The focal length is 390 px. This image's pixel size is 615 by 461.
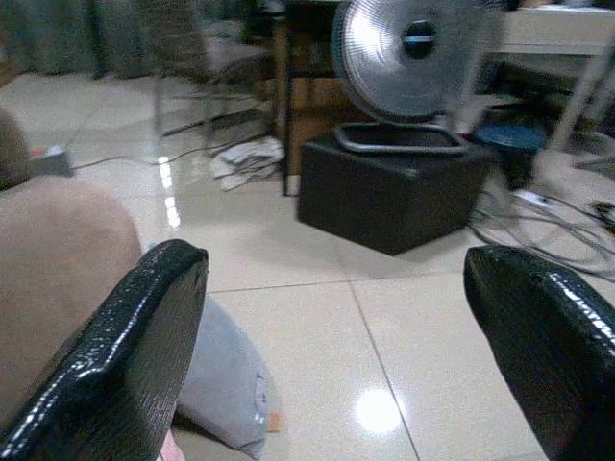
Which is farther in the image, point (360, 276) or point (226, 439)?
point (360, 276)

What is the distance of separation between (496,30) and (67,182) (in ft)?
3.671

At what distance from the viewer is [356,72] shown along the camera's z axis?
1068mm

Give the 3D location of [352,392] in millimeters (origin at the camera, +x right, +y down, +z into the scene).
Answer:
(98, 359, 856)

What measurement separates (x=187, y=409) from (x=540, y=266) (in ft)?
2.199

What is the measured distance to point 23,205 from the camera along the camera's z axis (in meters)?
0.719

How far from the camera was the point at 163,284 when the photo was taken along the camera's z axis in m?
0.073

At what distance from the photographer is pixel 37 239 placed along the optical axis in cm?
63.4

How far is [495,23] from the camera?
3.387 ft

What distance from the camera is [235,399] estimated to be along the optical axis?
68.2cm

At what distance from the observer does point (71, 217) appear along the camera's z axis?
69.6cm

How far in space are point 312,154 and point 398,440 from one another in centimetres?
76.8

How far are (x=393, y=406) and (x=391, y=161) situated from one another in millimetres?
620

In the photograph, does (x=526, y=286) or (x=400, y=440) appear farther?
(x=400, y=440)

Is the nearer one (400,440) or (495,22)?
(400,440)

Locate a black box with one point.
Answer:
(389, 192)

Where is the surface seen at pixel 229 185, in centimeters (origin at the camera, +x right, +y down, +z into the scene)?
(-29.6, -16.1, 147.8)

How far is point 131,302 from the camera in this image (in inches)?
2.65
